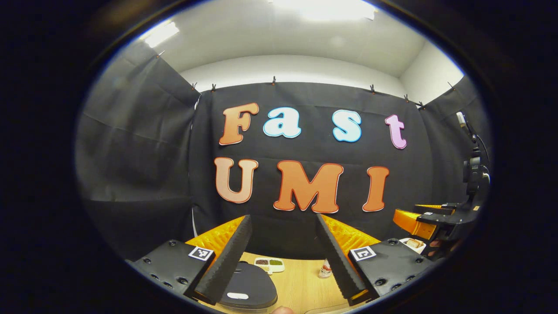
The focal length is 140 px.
What's the depth to the spot at <315, 135>?
1) 129.5 centimeters 2) 78.5 centimeters 3) 47.6 centimeters
Answer:
2) 78.5 centimeters
Along the viewing direction, how far away is the spot at <287, 72>?
1) 71.4 centimeters 2) 109.7 centimeters
Answer:
2) 109.7 centimeters
How far off is the spot at <303, 250> from whoever took this picture?
1) 65.0 centimeters 2) 35.5 centimeters
Answer:
1) 65.0 centimeters
Which one is farther, camera-wise: the spot at <248, 114> or the spot at <369, 244>?
1) the spot at <369, 244> 2) the spot at <248, 114>
Answer:
2) the spot at <248, 114>
Judging by depth only, is the spot at <328, 199> nearer to the viewer than the spot at <290, 134>?
1) No 2) Yes
Answer:
2) Yes
